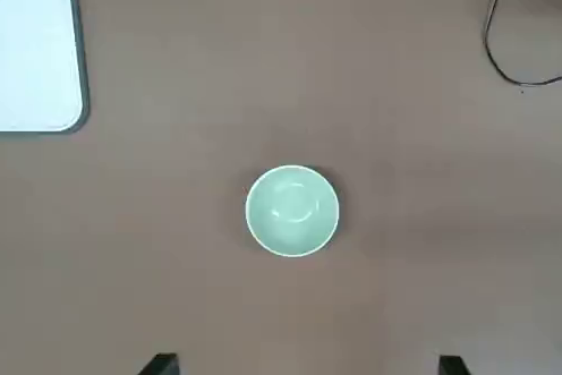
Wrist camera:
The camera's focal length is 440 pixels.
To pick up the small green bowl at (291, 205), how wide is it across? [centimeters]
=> About 12.2 centimeters.
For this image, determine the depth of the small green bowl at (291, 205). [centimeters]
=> About 59.9 centimeters.
